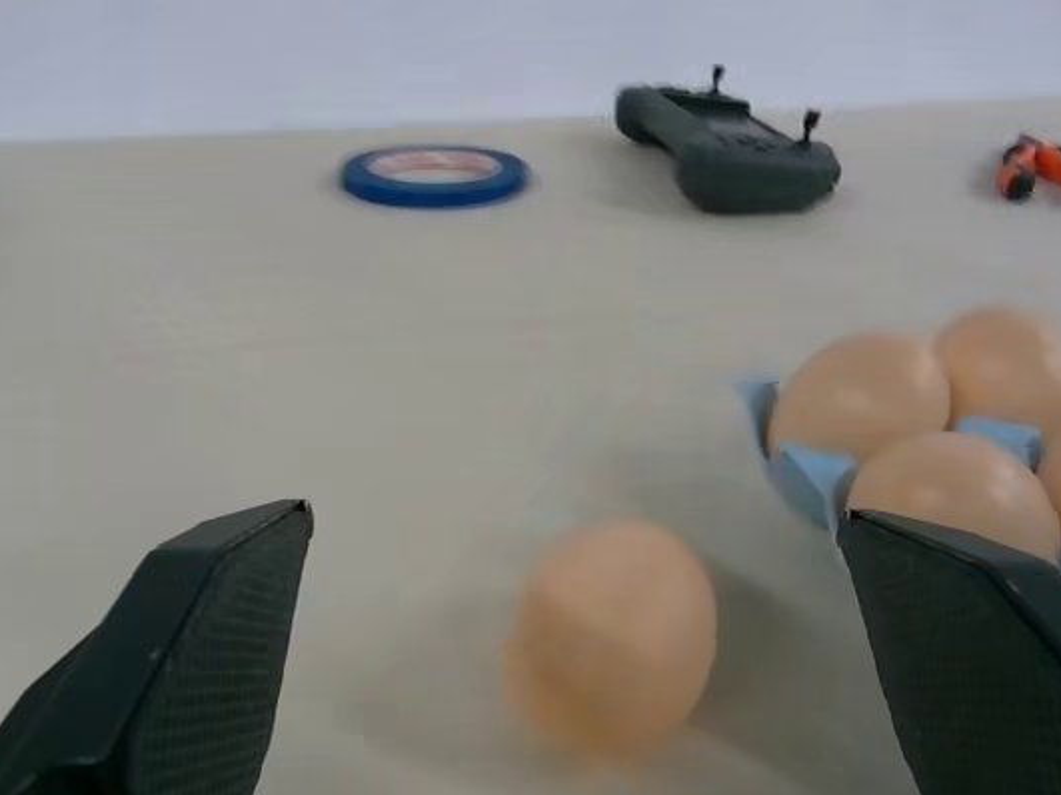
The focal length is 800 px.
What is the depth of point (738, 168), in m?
0.435
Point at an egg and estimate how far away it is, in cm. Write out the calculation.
Location: (872, 390)
Edge pixels: (767, 433), (938, 365)
Size in pixels = sqrt((938 - 767)^2 + (433 - 365)^2) = 184 px
Actual size ≈ 4.2 cm
Depth = focal length * actual size / size in pixels = 800 * 4.2 / 184 = 18.3 cm
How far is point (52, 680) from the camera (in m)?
0.063
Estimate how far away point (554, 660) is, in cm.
13.8
